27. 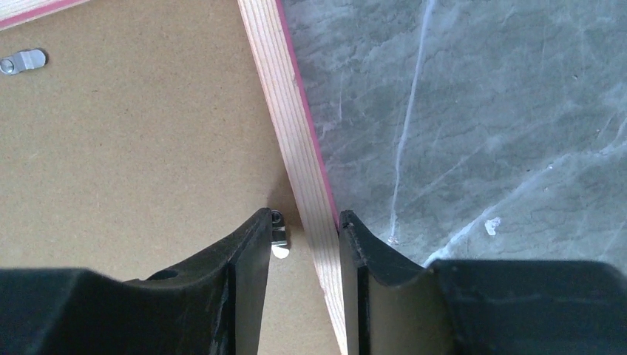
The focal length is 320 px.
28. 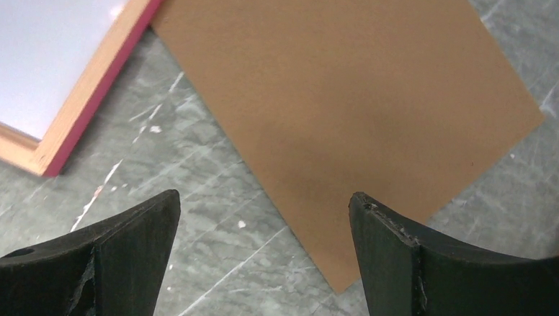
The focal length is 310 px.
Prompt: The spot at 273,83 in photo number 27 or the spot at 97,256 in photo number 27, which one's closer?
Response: The spot at 273,83 in photo number 27 is closer.

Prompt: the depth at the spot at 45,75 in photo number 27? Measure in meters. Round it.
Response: The spot at 45,75 in photo number 27 sits about 0.15 metres away.

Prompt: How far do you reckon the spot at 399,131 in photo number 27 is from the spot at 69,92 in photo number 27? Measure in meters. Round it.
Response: Somewhere around 0.16 metres.

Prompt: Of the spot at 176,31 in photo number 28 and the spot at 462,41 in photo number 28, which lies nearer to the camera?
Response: The spot at 176,31 in photo number 28, I think.

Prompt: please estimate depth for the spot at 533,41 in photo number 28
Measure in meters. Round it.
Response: It's roughly 0.36 metres from the lens.

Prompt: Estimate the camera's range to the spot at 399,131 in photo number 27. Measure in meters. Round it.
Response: Roughly 0.15 metres.

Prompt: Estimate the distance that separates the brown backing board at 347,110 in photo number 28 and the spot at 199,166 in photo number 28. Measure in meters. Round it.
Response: Looks like 0.15 metres.

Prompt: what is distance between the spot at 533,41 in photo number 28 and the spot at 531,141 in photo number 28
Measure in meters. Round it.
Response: Straight line: 0.12 metres.

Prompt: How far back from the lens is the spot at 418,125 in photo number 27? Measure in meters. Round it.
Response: It's roughly 0.15 metres from the lens.

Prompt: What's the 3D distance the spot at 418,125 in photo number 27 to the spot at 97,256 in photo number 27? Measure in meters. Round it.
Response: Roughly 0.18 metres.

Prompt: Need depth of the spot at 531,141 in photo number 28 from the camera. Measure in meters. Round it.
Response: The spot at 531,141 in photo number 28 sits about 0.35 metres away.

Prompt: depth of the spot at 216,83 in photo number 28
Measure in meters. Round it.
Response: Roughly 0.29 metres from the viewpoint.

